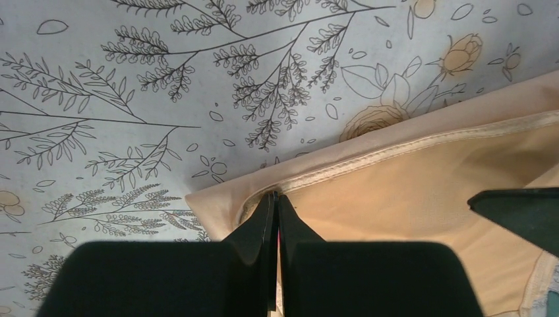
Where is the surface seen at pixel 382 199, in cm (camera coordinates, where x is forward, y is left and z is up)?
(17.0, -6.1, -2.3)

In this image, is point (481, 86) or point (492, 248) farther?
point (492, 248)

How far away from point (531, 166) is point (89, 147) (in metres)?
0.24

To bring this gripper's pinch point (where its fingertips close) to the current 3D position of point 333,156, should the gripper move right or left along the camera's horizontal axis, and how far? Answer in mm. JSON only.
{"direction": "right", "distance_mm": 29}

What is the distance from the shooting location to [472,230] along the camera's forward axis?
0.20 m

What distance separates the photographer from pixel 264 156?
149 millimetres

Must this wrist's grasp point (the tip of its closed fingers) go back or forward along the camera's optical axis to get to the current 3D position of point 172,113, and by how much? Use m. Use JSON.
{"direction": "back", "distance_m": 0.019}

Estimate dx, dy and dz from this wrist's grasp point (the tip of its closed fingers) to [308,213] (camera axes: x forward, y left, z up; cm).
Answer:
(1.8, -1.9, -1.2)

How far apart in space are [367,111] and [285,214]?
0.234 feet

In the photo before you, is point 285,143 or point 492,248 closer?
point 285,143

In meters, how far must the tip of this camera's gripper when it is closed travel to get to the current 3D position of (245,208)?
0.02

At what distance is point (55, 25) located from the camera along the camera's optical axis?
4.16 inches

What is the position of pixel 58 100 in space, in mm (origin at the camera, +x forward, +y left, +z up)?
(120, 95, 26)

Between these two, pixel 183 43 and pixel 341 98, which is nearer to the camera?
pixel 183 43

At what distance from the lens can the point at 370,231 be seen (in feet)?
0.60

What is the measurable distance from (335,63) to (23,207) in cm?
17.2

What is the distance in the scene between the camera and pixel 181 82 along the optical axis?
4.86 inches

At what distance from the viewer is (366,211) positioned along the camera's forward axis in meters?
0.17

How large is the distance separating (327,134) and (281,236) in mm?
75

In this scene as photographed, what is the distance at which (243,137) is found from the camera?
141 mm

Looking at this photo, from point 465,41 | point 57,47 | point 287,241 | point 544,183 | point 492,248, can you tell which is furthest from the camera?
point 492,248

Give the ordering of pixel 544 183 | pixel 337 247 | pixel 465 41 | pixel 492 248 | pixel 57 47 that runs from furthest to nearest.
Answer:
pixel 492 248 → pixel 544 183 → pixel 465 41 → pixel 57 47 → pixel 337 247

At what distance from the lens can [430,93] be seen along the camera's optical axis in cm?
14.3

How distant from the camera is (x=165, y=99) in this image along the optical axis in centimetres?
12.6

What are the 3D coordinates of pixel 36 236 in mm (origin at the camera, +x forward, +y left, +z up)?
(155, 135, -42)

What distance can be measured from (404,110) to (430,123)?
14 millimetres

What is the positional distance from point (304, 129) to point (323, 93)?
2.0 cm
